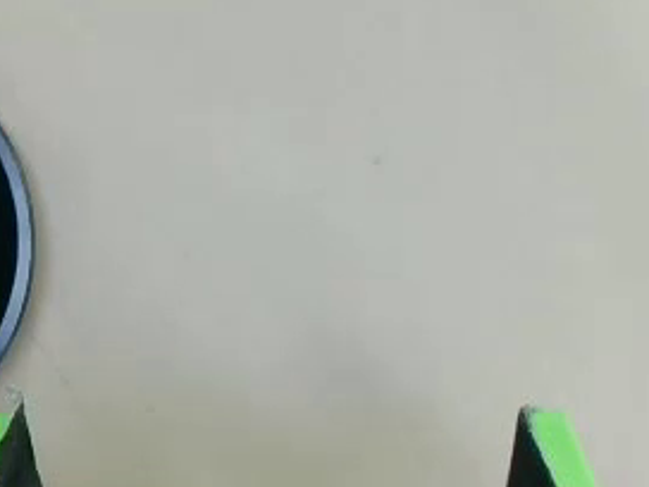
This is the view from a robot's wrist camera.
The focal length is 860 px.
The spot at pixel 600,447 sits 271 millimeters from the camera.
The spot at pixel 194,383 appears at a camera distance of 246 millimeters.
Looking through the camera, the spot at pixel 499,304 is about 269 millimeters away.
The range from the camera to the spot at pixel 528,242 is 273 millimeters.
The segment joining the spot at pixel 194,383 and the spot at pixel 325,459 has a length of 45 millimeters.
The depth of the spot at pixel 542,106 is 279 millimeters.
